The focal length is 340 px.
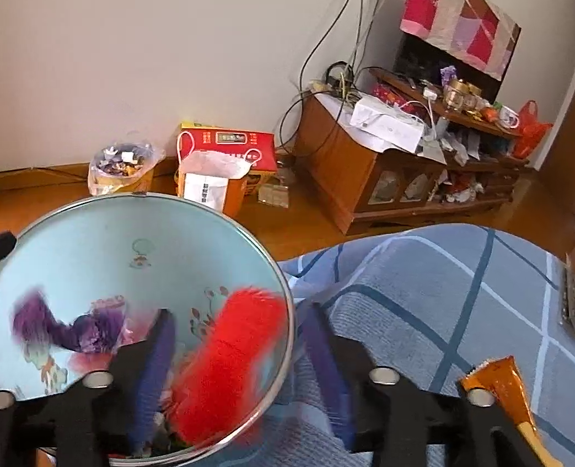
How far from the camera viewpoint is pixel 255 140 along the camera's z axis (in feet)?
3.895

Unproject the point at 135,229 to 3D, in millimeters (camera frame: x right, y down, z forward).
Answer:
(-137, -4, 288)

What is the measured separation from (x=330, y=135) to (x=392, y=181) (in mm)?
291

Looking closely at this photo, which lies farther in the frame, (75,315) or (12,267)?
(75,315)

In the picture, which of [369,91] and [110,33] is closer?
[110,33]

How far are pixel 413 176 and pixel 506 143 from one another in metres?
0.835

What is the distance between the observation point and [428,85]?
132.3cm

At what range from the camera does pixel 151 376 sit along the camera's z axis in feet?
0.268

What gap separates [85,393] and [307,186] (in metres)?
1.422

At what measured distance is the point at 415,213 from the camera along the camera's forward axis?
1.417 meters

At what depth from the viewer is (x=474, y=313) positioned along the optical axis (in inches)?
10.21

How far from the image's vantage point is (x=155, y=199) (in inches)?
10.85

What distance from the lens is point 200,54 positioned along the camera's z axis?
1.081 metres

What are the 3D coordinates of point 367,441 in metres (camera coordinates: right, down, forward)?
(0.020, 0.047, 0.066)

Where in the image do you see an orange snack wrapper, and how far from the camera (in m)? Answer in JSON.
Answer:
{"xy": [503, 392], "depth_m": 0.190}

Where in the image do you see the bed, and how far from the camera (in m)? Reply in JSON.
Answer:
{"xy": [434, 309], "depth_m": 0.249}

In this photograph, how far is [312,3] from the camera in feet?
3.626

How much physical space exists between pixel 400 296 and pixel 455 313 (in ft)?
0.184

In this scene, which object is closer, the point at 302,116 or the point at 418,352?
the point at 418,352
